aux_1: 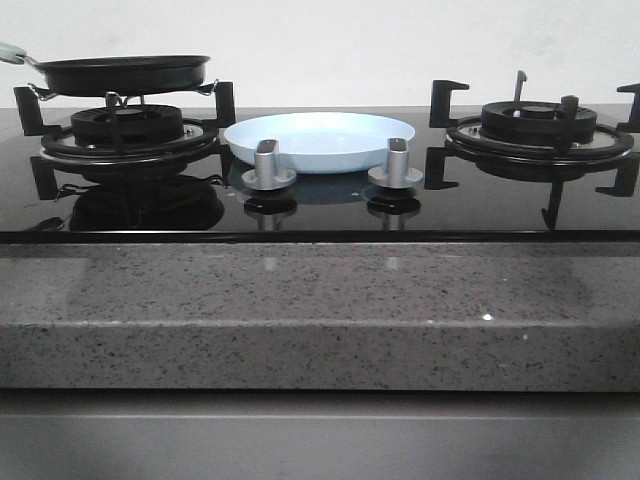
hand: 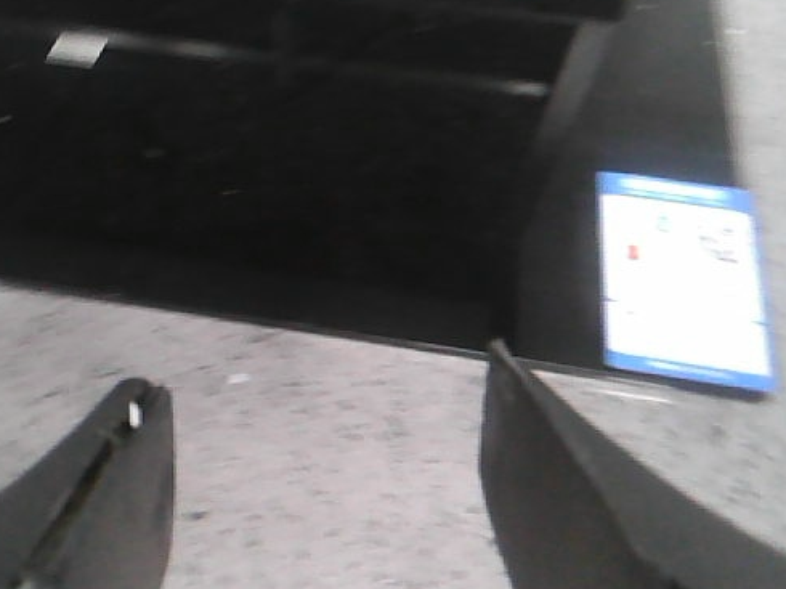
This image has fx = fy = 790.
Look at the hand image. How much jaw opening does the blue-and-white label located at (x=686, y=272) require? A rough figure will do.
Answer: approximately 5 centimetres
